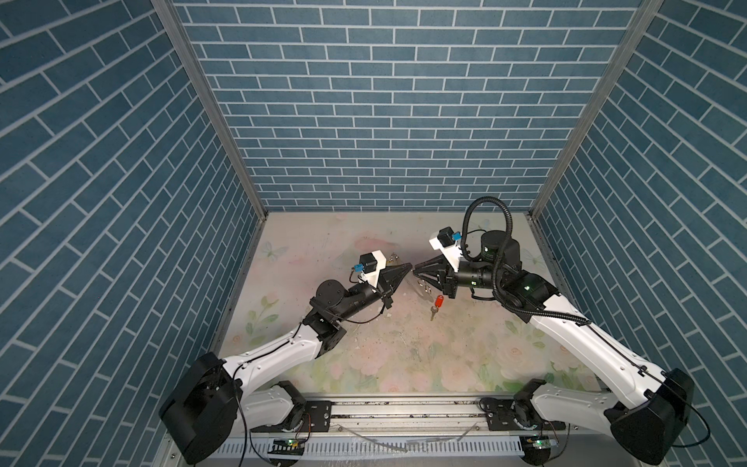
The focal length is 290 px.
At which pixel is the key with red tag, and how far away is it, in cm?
(438, 302), 96.6 cm
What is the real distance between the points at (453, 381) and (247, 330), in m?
0.65
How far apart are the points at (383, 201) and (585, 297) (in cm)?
82.0
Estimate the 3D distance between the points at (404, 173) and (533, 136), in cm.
47.0
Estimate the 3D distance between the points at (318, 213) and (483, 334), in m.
0.82
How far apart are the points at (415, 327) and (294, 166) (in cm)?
73.6
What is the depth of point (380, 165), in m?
1.09
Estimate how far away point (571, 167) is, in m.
1.04
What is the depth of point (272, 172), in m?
1.11
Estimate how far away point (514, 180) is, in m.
1.15
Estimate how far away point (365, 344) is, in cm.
87.6
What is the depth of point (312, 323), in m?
0.60
